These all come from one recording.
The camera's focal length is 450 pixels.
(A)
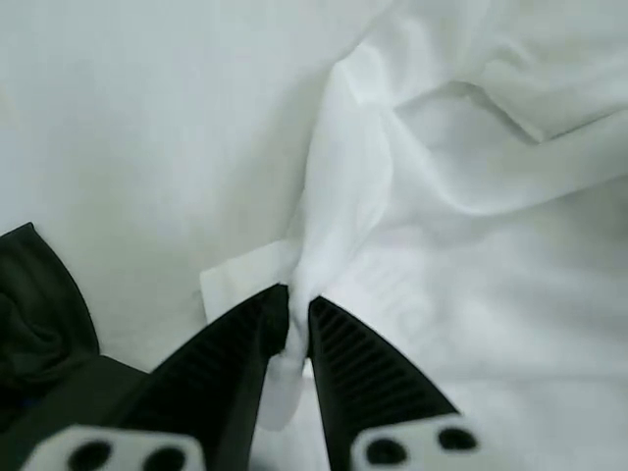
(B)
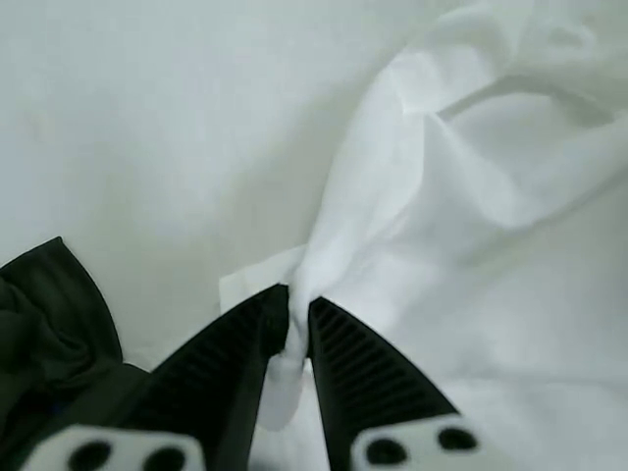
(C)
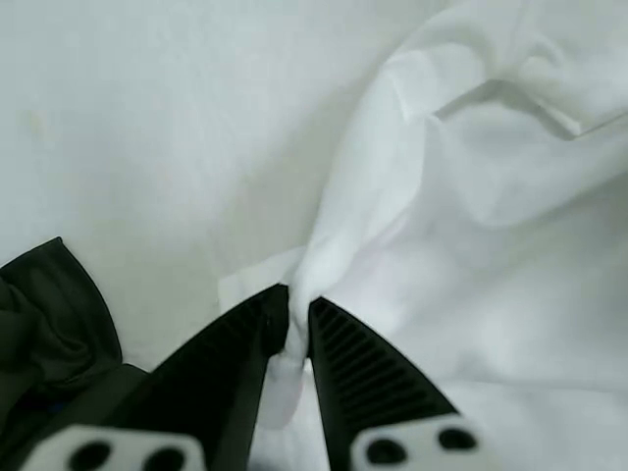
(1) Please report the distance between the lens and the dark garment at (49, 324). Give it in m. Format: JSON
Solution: {"value_m": 0.243}
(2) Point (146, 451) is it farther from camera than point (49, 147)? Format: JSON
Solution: {"value": false}
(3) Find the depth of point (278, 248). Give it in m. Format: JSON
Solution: {"value_m": 0.219}
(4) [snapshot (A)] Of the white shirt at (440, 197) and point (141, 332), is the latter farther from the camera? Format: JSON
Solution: {"value": true}
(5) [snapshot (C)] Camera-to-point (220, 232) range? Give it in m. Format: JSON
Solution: {"value_m": 0.227}
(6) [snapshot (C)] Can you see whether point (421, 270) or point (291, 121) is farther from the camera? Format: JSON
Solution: {"value": "point (291, 121)"}
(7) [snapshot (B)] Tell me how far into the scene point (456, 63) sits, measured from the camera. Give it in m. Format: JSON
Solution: {"value_m": 0.175}
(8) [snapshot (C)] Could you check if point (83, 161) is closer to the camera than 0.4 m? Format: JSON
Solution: {"value": true}
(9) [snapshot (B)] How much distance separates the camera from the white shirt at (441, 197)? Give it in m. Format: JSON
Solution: {"value_m": 0.176}
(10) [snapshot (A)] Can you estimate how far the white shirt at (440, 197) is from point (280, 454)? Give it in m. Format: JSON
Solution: {"value_m": 0.132}
